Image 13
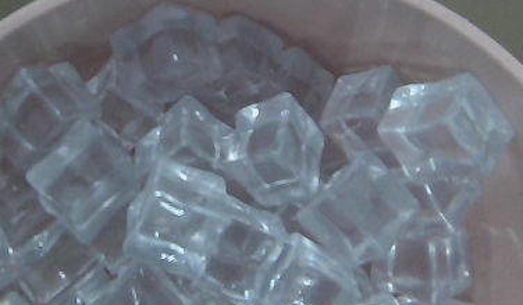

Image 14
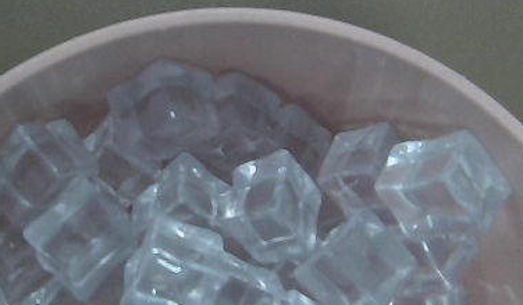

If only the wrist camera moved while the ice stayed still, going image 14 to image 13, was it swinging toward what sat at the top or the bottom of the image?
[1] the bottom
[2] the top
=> [1] the bottom
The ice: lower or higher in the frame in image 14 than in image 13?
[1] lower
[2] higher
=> [1] lower
